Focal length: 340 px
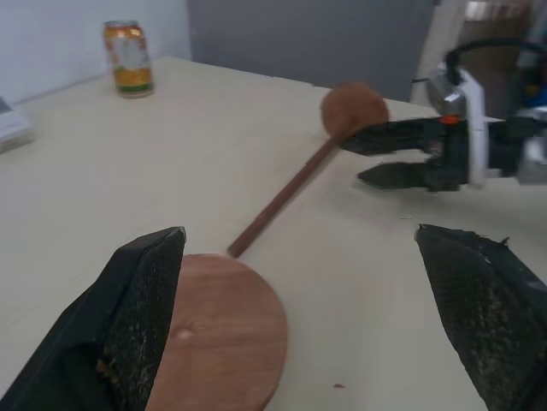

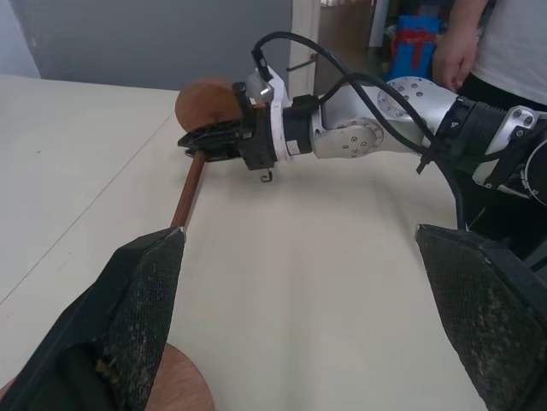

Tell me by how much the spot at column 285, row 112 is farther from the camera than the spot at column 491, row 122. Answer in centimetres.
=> 4.8 cm.
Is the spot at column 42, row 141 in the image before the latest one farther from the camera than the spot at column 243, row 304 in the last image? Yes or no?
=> Yes.
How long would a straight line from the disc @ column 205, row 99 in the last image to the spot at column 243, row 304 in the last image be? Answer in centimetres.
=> 21.0 cm.
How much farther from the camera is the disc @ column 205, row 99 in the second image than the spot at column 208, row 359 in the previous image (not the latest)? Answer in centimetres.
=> 14.3 cm.
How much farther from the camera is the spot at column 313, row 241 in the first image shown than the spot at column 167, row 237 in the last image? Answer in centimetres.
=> 21.3 cm.
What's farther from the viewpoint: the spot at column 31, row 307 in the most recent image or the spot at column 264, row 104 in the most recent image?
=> The spot at column 264, row 104 in the most recent image.
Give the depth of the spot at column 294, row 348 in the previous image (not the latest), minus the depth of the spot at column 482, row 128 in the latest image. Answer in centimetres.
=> -3.8 cm.
